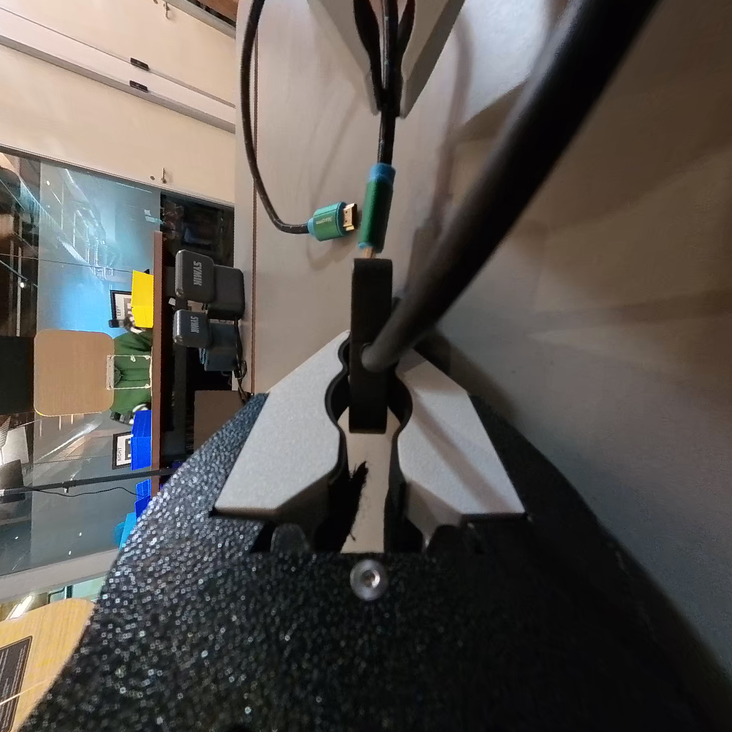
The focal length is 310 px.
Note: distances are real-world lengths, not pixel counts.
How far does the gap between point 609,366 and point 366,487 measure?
0.13 m

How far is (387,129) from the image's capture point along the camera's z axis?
0.12 meters

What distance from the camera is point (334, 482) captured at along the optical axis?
0.07 m

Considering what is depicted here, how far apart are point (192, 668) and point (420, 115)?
18.7 centimetres

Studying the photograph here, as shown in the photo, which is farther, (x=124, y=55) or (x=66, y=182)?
(x=124, y=55)

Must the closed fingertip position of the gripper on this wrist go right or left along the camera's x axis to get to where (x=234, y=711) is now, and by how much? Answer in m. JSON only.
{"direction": "left", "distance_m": 0.016}

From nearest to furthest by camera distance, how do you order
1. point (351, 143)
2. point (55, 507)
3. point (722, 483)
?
1. point (722, 483)
2. point (351, 143)
3. point (55, 507)

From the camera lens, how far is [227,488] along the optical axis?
6.8 cm

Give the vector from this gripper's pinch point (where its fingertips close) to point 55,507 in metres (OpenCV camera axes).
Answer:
(-2.896, 1.332, 2.711)

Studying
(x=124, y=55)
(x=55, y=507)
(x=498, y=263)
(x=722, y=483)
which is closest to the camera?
(x=722, y=483)

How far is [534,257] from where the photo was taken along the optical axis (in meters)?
0.09

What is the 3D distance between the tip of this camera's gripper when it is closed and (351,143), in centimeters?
12.9

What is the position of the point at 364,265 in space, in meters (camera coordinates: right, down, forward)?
(0.000, -0.032, 0.097)

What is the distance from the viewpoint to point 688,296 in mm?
65

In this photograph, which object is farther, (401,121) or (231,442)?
(401,121)

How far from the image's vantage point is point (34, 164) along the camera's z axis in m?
2.84

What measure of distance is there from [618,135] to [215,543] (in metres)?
0.13

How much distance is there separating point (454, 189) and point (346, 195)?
0.10 meters

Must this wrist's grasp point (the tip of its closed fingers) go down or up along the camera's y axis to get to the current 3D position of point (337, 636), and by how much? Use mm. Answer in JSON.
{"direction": "down", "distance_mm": 54}

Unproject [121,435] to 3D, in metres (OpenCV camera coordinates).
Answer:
(-1.712, 0.490, 2.149)

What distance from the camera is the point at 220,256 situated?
3.74 meters

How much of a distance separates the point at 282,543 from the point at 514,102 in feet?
0.46

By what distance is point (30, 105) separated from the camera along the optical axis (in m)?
2.81

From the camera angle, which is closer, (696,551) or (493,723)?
(493,723)

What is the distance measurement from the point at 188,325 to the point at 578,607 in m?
0.50

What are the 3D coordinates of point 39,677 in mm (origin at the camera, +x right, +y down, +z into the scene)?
(-308, 294, 290)

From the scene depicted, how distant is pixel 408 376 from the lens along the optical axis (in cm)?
10.3
